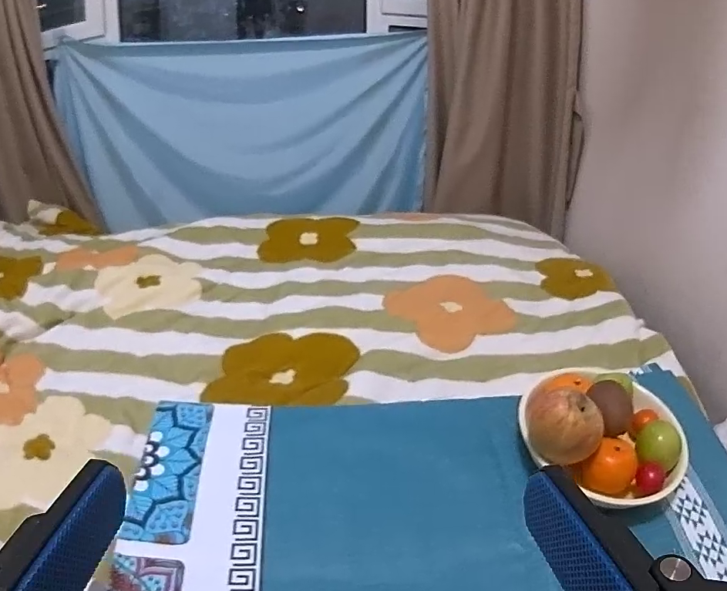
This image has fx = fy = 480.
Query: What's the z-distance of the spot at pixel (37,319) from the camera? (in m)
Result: roughly 0.9 meters
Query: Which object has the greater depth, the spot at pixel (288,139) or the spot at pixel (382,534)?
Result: the spot at pixel (288,139)
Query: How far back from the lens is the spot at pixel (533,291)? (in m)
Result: roughly 1.1 meters
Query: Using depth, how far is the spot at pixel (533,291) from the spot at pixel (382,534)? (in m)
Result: roughly 0.9 meters
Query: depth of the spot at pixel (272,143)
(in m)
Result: roughly 1.6 meters
